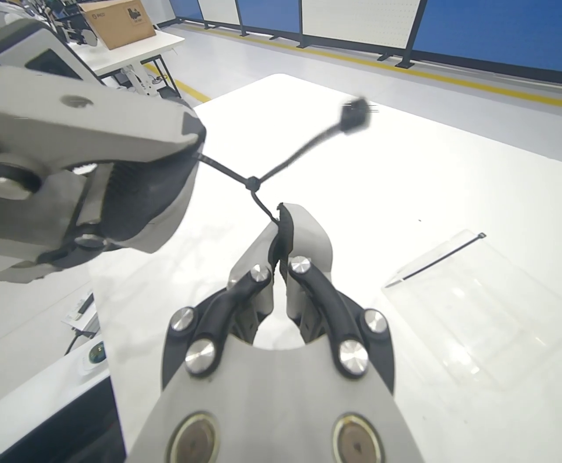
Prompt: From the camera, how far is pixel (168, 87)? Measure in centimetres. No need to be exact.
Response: 206 centimetres

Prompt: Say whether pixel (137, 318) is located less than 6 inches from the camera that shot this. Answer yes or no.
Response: no

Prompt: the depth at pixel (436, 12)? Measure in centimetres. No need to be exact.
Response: 148 centimetres

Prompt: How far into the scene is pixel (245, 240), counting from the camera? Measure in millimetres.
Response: 261 millimetres

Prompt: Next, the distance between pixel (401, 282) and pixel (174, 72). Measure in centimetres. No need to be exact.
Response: 332 centimetres

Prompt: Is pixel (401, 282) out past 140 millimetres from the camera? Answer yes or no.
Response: yes

